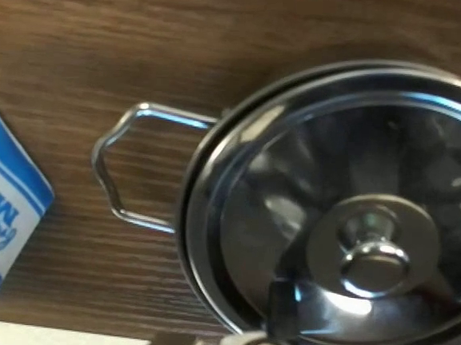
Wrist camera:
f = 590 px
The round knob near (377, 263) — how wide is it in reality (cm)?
2.0 centimetres
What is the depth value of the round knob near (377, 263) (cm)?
17.1 centimetres
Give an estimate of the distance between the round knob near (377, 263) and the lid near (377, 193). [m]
0.021 metres
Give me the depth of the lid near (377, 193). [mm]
164 millimetres
